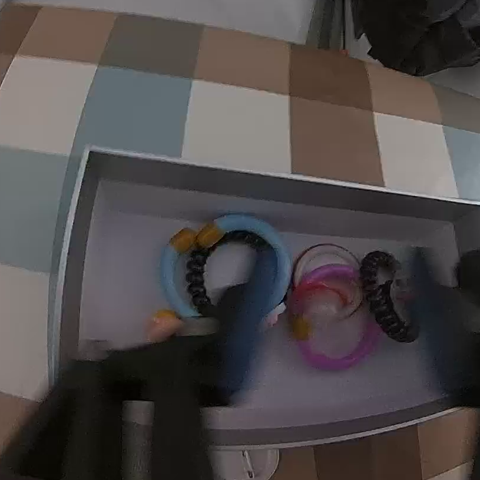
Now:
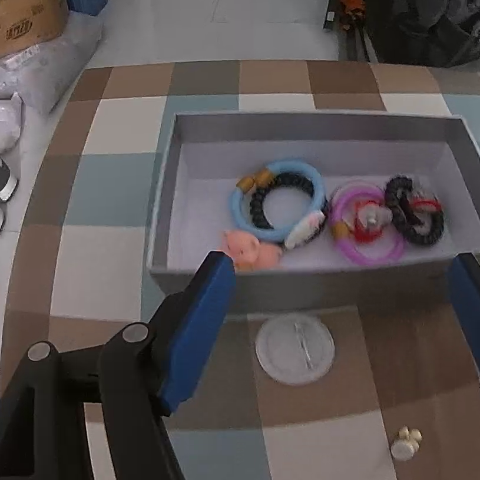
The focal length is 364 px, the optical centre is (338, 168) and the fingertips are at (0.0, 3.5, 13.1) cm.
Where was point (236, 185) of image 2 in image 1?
[170, 240]
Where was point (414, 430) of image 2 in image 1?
out of view
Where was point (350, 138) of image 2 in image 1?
[330, 205]
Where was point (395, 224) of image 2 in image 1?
[367, 309]
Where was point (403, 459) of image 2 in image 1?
out of view
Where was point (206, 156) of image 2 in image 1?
[133, 193]
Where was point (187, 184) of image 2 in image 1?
[106, 220]
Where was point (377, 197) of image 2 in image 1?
[349, 282]
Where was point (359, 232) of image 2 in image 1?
[322, 328]
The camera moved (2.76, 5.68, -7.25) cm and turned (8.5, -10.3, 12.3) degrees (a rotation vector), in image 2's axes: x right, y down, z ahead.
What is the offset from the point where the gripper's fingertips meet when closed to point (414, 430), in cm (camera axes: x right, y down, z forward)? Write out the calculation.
In image 1: out of view, so can't triangulate
Depth: about 15.8 cm
Right of the camera: about 4.1 cm
Down from the camera: about 14.3 cm
From the fingertips = (right, down, depth) - fingertips = (4.1, 14.3, 15.8) - (0.0, 3.5, 13.1) = (4.1, 10.8, 2.7) cm
Between the fingers? no
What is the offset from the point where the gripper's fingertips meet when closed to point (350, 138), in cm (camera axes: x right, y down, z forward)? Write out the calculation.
In image 1: (330, 205)
Lens distortion: small
Without the rotation = (330, 205) rotated by (-8.5, 10.3, -12.3) degrees = (411, 255)
Shift in y = 255 - 138 = 117 px
Pixels from centre = 255 - 168 = 87 px
Depth = (focal length * move down - pixels from centre * move ahead) / shift = (364 * 5.68 - 87 * (-7.25)) / 117 = (2067.52 - (-630.75)) / 117 = 2698.27 / 117 = 23.1 cm
Right of the camera = (x - centre x) * depth / focal length = (350 - 338) * 23.1 / 364 = 0.8 cm
Down from the camera = (y - centre y) * depth / focal length = (138 - 168) * 23.1 / 364 = -1.9 cm
From the fingertips = (right, down, depth) - fingertips = (0.8, -1.9, 23.1) - (0.0, 3.5, 13.1) = (0.8, -5.4, 10.0) cm
Between the fingers? no
